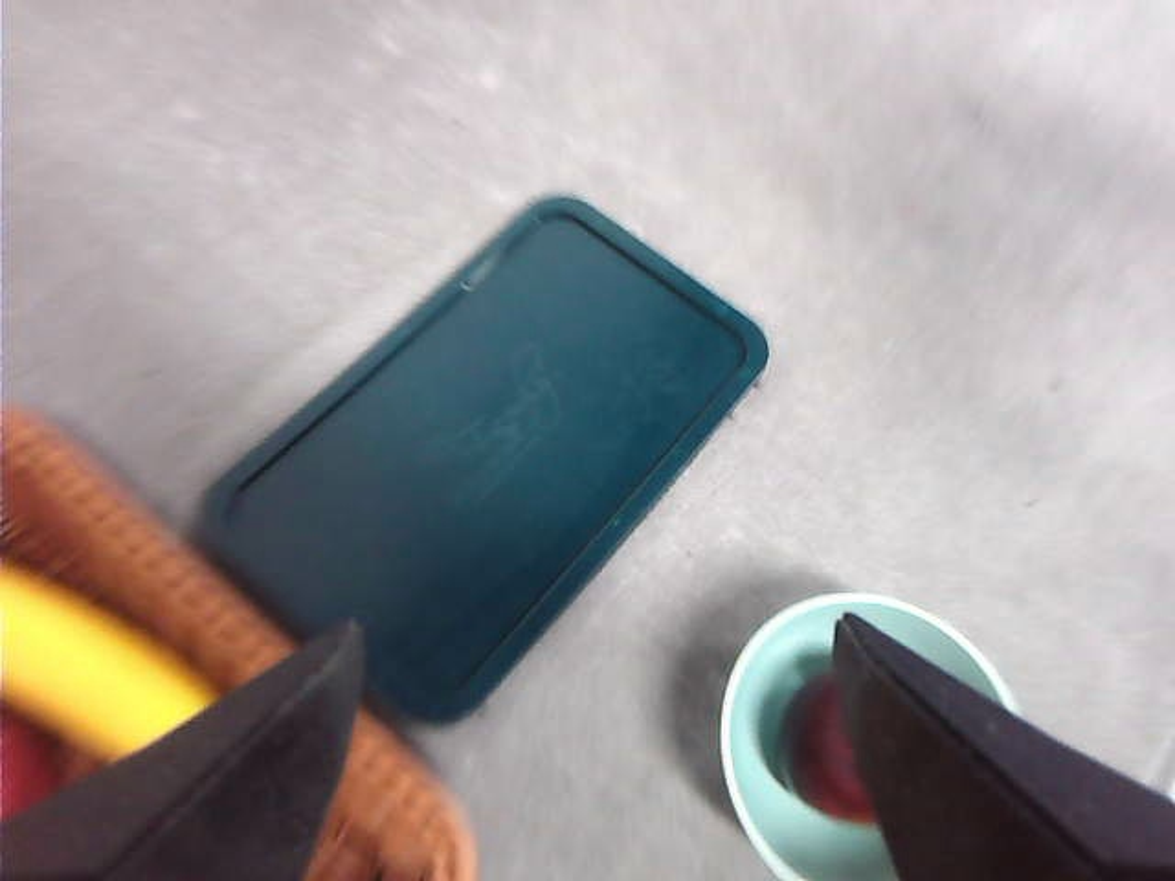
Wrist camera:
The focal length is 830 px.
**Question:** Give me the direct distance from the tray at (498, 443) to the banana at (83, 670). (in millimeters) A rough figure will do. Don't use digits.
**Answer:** one hundred ninety-six millimetres

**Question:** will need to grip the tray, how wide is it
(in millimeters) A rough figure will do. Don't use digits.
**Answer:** one hundred sixty-six millimetres

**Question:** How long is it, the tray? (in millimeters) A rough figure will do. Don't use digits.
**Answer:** two hundred sixty-seven millimetres

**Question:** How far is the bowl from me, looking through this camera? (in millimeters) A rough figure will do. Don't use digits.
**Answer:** three hundred seventy-five millimetres

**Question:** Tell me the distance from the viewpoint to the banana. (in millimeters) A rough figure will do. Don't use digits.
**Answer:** three hundred fifteen millimetres

